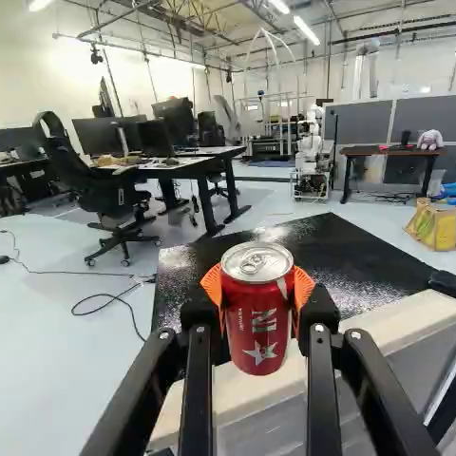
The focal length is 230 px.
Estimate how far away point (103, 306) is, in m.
1.562
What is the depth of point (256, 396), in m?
0.235
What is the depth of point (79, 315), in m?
1.486
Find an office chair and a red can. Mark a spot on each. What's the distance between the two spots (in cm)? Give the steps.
Office chair: at (103, 196), depth ≈ 175.5 cm
Red can: at (257, 327), depth ≈ 17.3 cm
Difference in the image plane ≈ 127.2 cm
Depth difference = 175.5 - 17.3 = 158.2 cm
Straight-line distance = √(difference in the image plane² + depth difference²) = √(127.2² + 158.2²) = 203.0 cm
